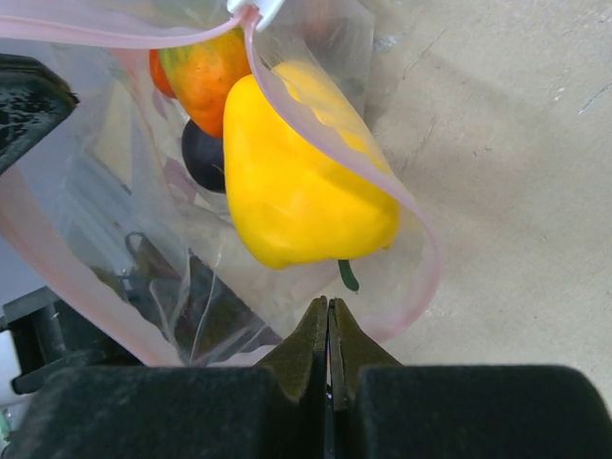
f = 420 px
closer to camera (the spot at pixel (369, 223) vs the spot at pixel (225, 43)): the spot at pixel (369, 223)
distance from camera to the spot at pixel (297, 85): 154 millimeters
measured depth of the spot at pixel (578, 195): 226 millimeters
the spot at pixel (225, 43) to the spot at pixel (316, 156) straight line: 123 millimeters
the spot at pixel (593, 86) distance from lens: 221 millimeters
